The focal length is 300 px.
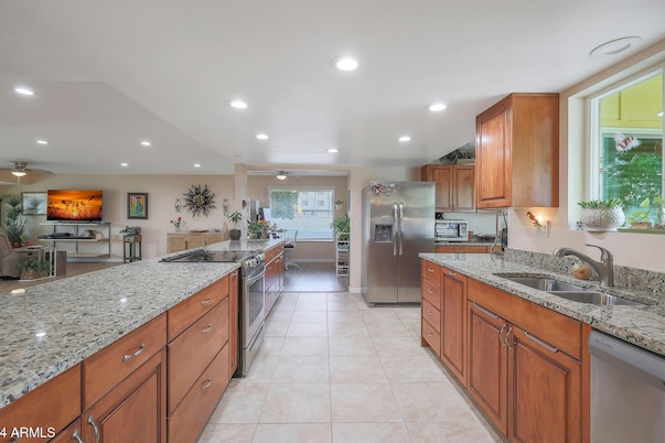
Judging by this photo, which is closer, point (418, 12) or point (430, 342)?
point (418, 12)

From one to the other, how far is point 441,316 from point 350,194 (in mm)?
2970

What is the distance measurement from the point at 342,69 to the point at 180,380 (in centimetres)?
185

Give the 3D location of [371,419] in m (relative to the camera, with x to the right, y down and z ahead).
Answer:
(0.24, 1.22, 1.89)

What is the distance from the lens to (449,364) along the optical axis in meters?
2.36

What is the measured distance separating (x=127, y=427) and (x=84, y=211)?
877cm

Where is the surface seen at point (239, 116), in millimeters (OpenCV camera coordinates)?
(-807, -916, 2625)

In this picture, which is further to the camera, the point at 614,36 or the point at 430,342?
the point at 430,342

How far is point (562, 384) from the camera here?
123cm

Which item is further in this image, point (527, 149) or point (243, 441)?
point (527, 149)

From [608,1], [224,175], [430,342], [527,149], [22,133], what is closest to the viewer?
[608,1]

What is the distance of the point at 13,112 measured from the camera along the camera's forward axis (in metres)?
3.15

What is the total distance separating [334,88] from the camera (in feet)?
6.83

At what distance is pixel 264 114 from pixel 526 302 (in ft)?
7.49

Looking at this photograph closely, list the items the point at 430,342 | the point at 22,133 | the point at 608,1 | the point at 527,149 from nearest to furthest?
the point at 608,1
the point at 527,149
the point at 430,342
the point at 22,133

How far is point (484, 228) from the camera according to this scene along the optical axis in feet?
17.1

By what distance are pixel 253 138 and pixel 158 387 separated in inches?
106

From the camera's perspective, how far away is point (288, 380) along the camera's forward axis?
232cm

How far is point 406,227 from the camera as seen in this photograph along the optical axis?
4375 mm

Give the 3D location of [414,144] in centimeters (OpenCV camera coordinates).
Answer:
(97, -92, 365)

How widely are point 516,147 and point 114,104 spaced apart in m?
3.57

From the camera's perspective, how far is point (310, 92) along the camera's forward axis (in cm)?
214

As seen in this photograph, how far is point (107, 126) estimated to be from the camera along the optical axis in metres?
3.68
